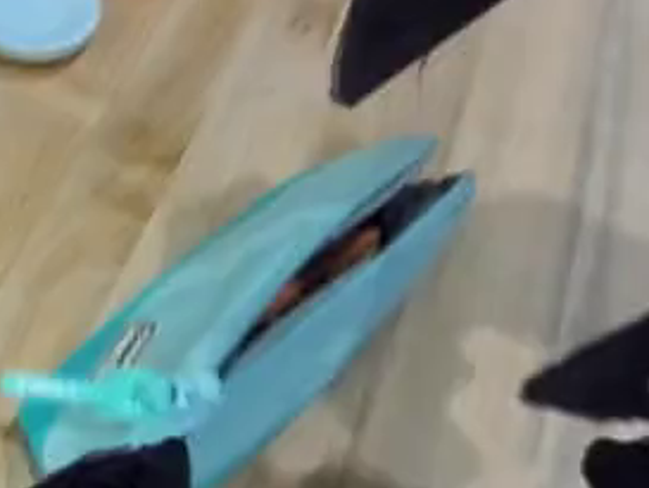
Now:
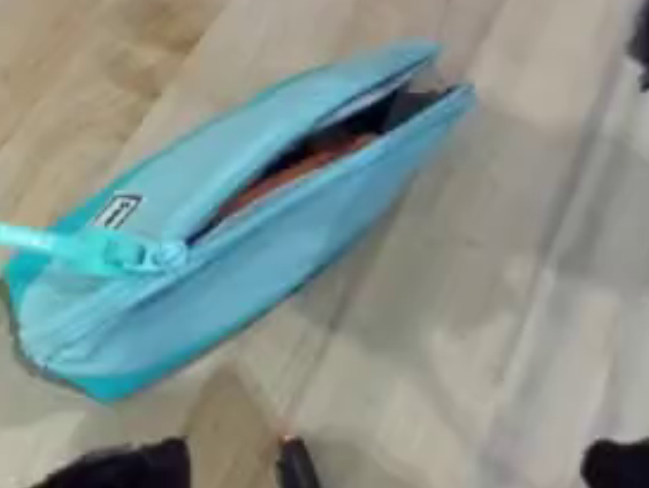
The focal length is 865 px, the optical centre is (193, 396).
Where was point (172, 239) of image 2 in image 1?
[202, 371]
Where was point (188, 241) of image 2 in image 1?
[220, 373]
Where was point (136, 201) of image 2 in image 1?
[150, 329]
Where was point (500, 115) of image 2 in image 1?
[486, 191]
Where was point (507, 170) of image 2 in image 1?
[503, 244]
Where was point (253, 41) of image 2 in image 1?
[235, 149]
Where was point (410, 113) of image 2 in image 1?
[407, 204]
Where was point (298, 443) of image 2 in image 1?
out of view
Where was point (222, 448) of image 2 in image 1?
out of view
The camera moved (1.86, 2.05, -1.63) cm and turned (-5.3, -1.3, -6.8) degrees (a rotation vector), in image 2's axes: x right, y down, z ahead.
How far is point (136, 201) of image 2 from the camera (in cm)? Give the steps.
Same point in image 1: (150, 329)
Lens distortion: small
With the camera's turn undone = (150, 329) rotated by (5.3, 1.3, 6.8) degrees = (182, 244)
Disparity in x = 182 − 136 = 46 px
Pixels from centre = 182 − 193 = -11 px
Depth = (focal length × move right − pixels from centre × move ahead) ÷ disparity = (865 × 1.86 − (-11) × (-1.63)) ÷ 46 = (1608.9 − 17.93) ÷ 46 = 1590.97 ÷ 46 = 34.6 cm
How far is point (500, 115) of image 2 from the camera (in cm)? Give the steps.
Same point in image 1: (486, 191)
Lens distortion: small
With the camera's turn undone = (486, 191) rotated by (5.3, 1.3, 6.8) degrees = (544, 141)
Disparity in x = 544 − 500 = 44 px
Pixels from centre = 544 − 193 = 351 px
Depth = (focal length × move right − pixels from centre × move ahead) ÷ disparity = (865 × 1.86 − 351 × (-1.63)) ÷ 44 = (1608.9 − (-572.13)) ÷ 44 = 2181.03 ÷ 44 = 49.6 cm
